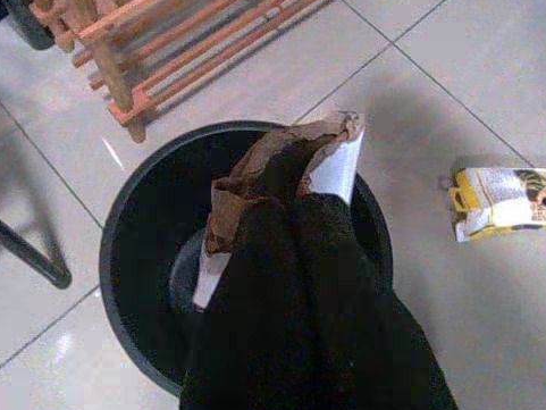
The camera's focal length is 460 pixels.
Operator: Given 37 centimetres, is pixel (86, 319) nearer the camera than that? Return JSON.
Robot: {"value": false}
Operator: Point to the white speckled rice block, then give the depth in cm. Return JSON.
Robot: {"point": null, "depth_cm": null}
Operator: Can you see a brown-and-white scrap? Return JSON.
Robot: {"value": true}
